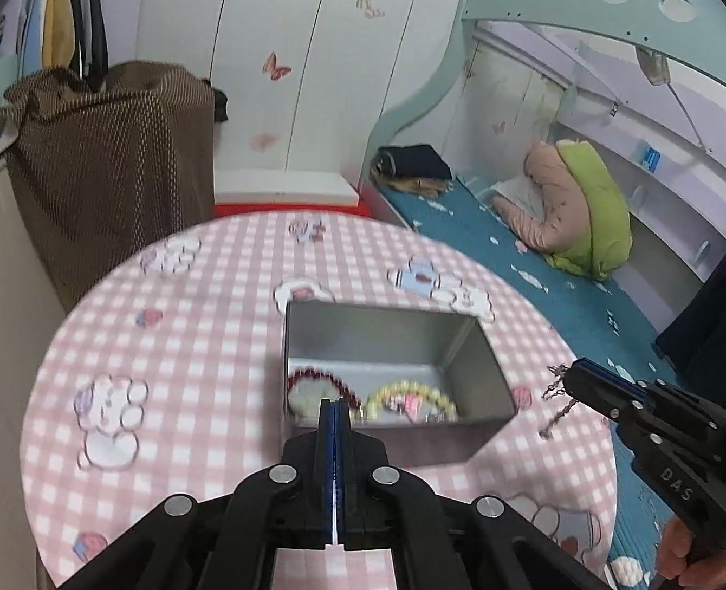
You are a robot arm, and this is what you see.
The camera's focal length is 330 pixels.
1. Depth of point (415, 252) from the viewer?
Roughly 454 millimetres from the viewpoint.
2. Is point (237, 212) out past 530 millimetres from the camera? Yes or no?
yes
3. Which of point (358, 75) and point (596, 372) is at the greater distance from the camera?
It's point (358, 75).
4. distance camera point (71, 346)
I'd estimate 209 millimetres.
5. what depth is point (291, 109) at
1337 millimetres from the camera.
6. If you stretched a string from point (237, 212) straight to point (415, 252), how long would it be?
Looks like 996 millimetres.
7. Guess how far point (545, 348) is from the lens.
Somewhere near 361 millimetres.
